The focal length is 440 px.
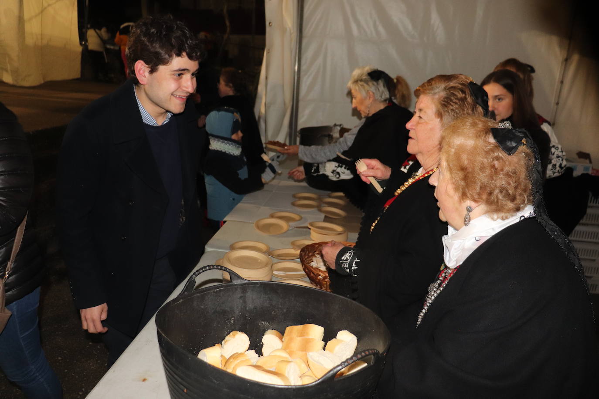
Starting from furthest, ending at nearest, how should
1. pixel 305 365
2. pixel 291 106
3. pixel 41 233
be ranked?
pixel 291 106
pixel 41 233
pixel 305 365

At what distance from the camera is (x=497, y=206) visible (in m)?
1.01

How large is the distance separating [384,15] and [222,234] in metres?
3.26

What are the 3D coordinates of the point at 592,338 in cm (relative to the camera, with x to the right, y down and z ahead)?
(67, 32, 100)

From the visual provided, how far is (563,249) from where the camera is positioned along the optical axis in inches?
40.2

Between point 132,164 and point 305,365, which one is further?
point 132,164

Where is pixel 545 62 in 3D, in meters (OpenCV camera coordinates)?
(2.50, -1.39, 4.48)

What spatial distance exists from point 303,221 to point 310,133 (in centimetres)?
150

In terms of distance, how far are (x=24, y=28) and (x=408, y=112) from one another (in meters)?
3.94

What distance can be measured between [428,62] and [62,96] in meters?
5.78

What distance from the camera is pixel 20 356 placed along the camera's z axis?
5.26 ft

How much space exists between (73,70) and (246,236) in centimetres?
523

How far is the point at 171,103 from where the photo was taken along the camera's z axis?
161 centimetres

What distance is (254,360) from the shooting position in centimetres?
106

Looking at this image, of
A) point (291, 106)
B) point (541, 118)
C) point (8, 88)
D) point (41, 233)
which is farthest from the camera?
point (8, 88)

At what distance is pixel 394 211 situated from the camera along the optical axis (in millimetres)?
1486

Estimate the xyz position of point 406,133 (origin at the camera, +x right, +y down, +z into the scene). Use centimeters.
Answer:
(68, -42, 279)

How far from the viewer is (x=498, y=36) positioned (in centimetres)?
445

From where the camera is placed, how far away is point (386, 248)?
4.84 ft

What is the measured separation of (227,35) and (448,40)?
4838 millimetres

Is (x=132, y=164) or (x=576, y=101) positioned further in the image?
(x=576, y=101)

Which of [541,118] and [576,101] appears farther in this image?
[576,101]

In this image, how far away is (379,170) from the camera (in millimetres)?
2211
